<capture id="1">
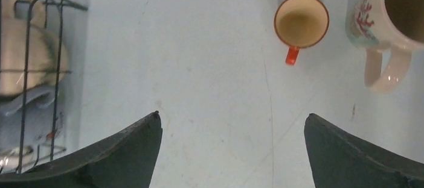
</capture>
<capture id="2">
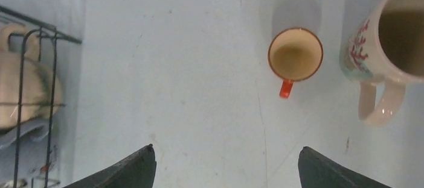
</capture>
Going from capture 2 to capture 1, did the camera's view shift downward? Yes
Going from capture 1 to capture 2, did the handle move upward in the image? No
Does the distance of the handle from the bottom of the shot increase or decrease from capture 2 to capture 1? Increase
